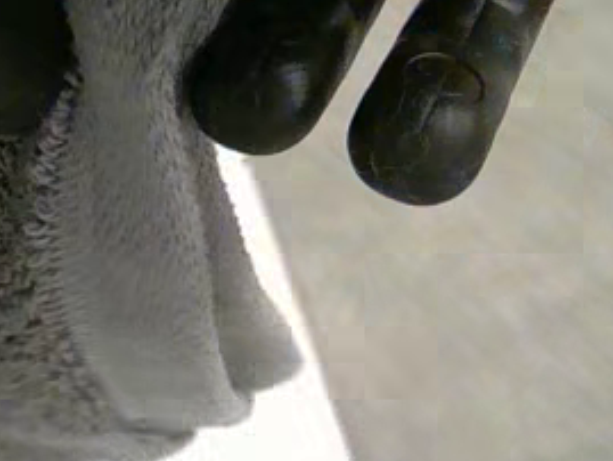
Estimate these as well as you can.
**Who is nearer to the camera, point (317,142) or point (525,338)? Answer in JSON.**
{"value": "point (525,338)"}

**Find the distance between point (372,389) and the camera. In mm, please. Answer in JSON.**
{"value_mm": 674}

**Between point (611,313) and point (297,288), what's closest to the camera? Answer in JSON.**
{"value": "point (611,313)"}

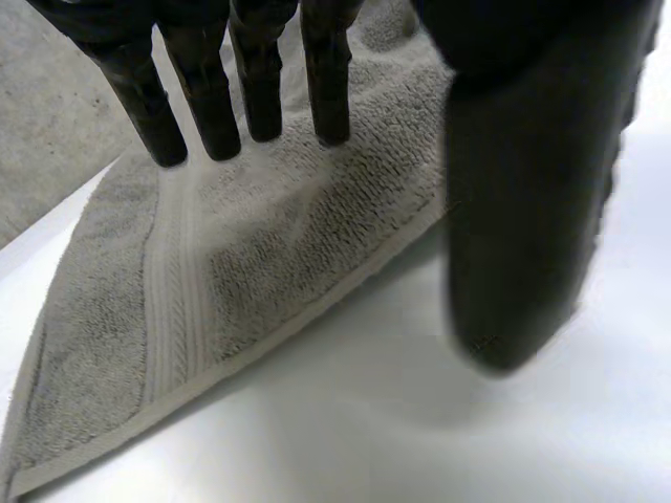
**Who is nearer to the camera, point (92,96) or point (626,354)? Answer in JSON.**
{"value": "point (626,354)"}

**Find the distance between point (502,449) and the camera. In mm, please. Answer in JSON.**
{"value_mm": 132}

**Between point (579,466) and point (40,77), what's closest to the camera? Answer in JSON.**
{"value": "point (579,466)"}

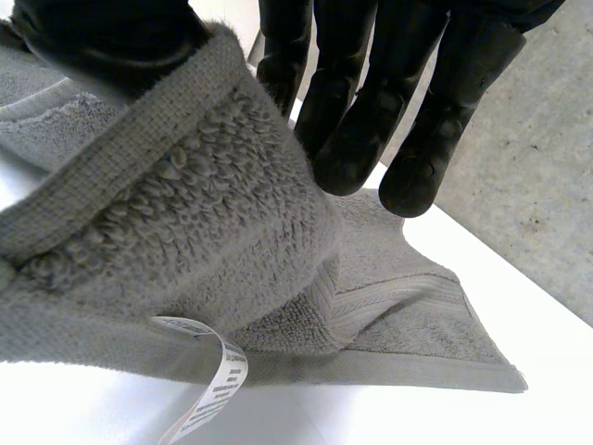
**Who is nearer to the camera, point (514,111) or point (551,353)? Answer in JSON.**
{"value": "point (551,353)"}

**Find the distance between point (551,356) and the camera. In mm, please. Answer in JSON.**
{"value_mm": 409}

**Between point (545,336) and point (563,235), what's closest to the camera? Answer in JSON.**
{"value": "point (545,336)"}

